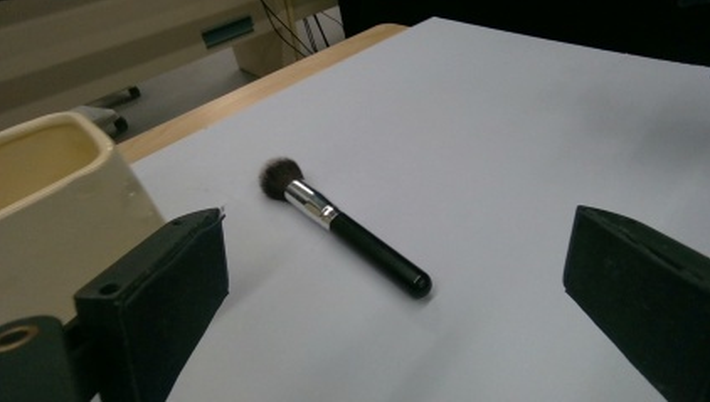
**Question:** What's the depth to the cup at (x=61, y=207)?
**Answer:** 0.152 meters

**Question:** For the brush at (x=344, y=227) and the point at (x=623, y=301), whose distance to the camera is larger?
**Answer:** the brush at (x=344, y=227)

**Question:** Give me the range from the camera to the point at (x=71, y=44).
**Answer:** 1.097 meters

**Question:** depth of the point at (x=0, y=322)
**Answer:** 0.158 meters

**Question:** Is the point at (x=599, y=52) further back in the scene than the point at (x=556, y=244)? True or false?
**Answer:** true

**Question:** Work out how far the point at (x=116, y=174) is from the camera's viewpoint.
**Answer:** 0.166 meters

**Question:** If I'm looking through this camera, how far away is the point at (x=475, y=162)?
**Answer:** 0.304 meters

